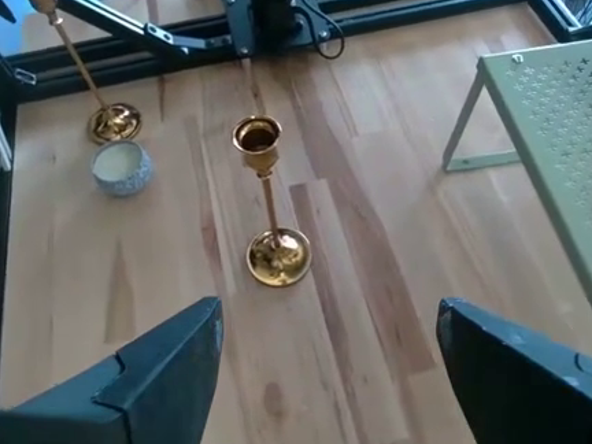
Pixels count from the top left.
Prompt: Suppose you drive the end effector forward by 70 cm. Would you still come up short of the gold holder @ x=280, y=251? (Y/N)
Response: N

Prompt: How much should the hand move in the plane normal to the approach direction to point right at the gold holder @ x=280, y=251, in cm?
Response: left by 2.8 cm; down by 11.8 cm

